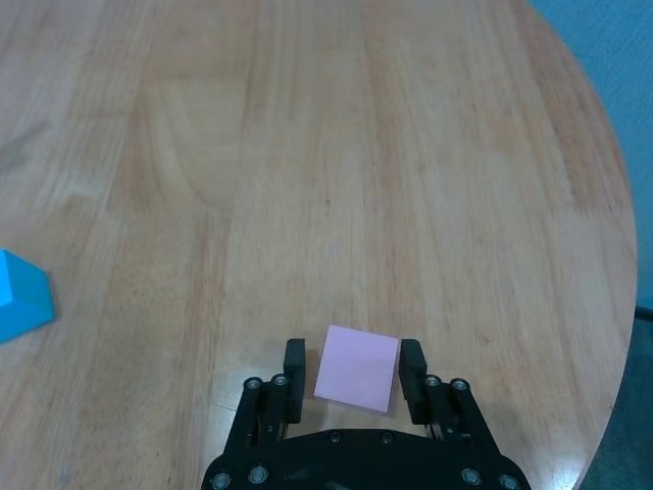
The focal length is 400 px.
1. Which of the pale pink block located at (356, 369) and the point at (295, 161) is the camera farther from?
The point at (295, 161)
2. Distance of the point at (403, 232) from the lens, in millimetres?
Approx. 224 mm
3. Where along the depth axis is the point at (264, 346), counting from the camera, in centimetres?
Approx. 19.9 cm
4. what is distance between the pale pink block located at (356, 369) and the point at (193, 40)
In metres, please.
Approx. 0.268 m
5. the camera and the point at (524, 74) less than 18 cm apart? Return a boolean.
False
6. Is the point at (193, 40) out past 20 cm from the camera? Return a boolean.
True
